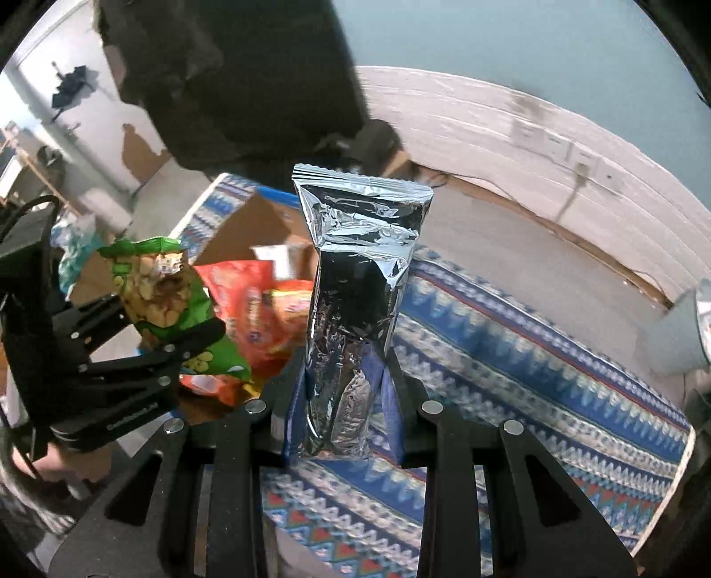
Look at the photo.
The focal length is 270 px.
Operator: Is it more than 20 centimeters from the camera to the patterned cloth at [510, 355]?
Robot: Yes.
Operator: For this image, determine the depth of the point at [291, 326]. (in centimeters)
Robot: The point at [291, 326] sits about 28.1 centimeters away.
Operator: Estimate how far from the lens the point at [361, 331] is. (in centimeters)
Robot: The depth is 9.9 centimeters.
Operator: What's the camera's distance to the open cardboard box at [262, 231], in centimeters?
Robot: 41.7 centimeters, roughly.
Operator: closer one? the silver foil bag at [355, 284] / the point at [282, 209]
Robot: The silver foil bag at [355, 284] is in front.
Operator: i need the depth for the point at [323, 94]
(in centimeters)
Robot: The point at [323, 94] sits about 66.5 centimeters away.
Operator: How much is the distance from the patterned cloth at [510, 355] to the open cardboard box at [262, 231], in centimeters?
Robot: approx 39.3 centimeters
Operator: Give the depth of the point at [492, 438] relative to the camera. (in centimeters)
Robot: About 6.2 centimeters from the camera.
